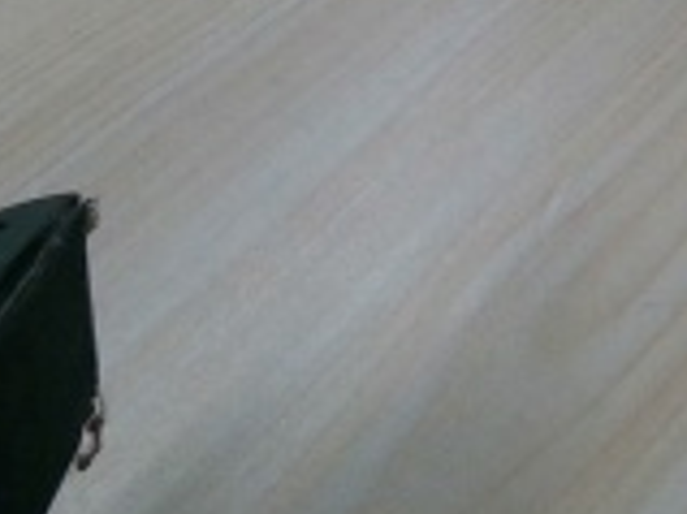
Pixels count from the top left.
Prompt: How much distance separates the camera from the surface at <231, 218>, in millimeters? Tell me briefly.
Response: The estimated depth of the surface at <231, 218> from the camera is 145 millimeters.

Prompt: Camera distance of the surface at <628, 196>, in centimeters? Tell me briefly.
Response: In this image, the depth of the surface at <628, 196> is roughly 15.2 centimeters.

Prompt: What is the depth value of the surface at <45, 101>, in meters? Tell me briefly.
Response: The depth of the surface at <45, 101> is 0.152 meters.

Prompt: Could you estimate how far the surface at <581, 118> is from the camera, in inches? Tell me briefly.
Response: The surface at <581, 118> has a depth from the camera of 6.2 inches.

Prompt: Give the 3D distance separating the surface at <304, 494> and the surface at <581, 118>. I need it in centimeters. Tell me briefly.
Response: distance from the surface at <304, 494> to the surface at <581, 118> is roughly 7.8 centimeters

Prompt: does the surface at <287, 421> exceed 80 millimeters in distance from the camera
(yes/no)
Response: Yes.

